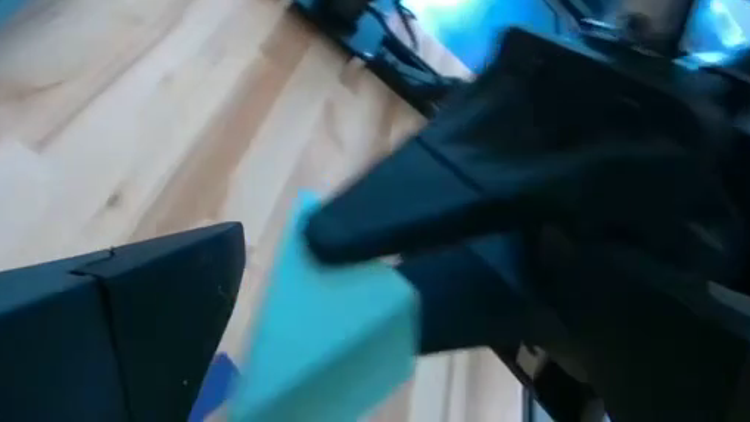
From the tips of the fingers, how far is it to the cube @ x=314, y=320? Approx. 28 mm
